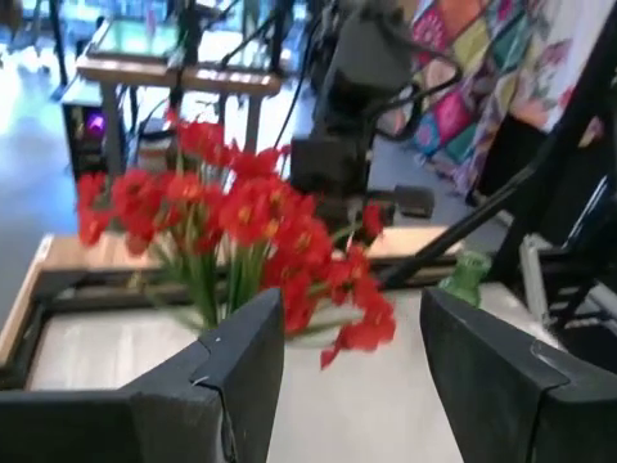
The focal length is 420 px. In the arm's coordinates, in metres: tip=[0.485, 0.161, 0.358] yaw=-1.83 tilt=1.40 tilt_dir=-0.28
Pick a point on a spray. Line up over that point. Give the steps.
Spray: pixel (233, 220)
Spot straight below the gripper: below the picture
Error right in the picture ≈ -0.054 m
Error up in the picture ≈ 0.136 m
Picture right, in the arm's axes = (cos(yaw), sin(yaw)) = (cos(-1.83), sin(-1.83)) = (-0.256, -0.967)
Picture up, in the arm's axes = (-sin(yaw), cos(yaw)) = (0.967, -0.256)
Move = error right · picture right + error up · picture up = -0.054 · (-0.256, -0.967) + 0.136 · (0.967, -0.256) = (0.145, 0.017) m
Goal = tip + move = (0.485, 0.161) + (0.145, 0.017) = (0.630, 0.178) m
Distance to move = √(0.145² + 0.017²) = 0.146 m
Lined up before the move (within 0.02 m)? 0.146 ≥ 0.02, so no
